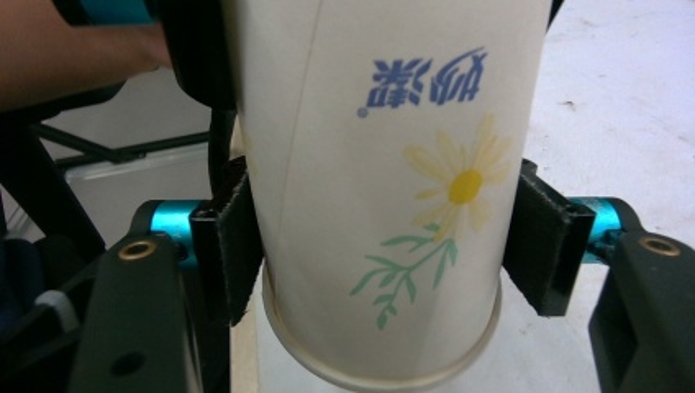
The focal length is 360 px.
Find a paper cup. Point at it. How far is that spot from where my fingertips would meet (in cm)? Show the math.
Where the fingertips would meet: at (375, 216), depth: about 11.2 cm
Paper cup: at (387, 84), depth: about 5.6 cm
Ahead = object depth - fingertip depth = 5.6 - 11.2 = -5.6 cm
Right of the fingertips: about -0.2 cm
Down from the fingertips: about -2.4 cm
Distance = sqrt(ahead^2 + right^2 + down^2) = sqrt((-5.6)^2 + (-0.2)^2 + (-2.4)^2) = 6.1 cm
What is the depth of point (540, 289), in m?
0.082
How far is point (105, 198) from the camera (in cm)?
125.9
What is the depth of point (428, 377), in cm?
8.7
